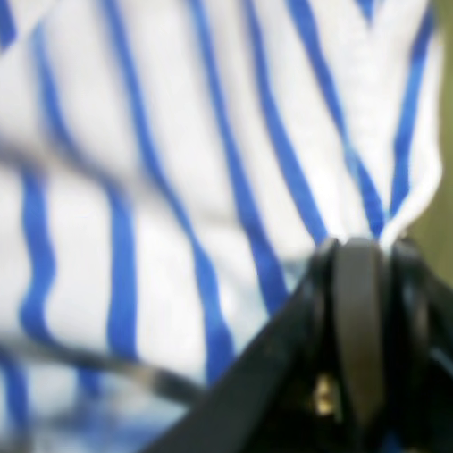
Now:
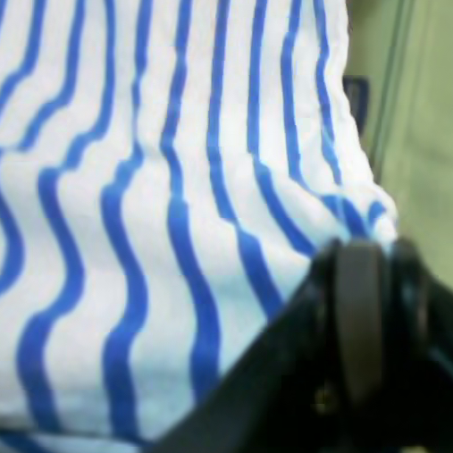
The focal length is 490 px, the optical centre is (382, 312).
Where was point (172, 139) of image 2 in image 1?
out of view
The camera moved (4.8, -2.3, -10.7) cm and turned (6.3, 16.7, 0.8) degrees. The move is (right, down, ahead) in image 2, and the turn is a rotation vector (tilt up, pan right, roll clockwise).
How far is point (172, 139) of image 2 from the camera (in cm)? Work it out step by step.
Match in image 1: out of view, so can't triangulate
Depth: about 19.6 cm
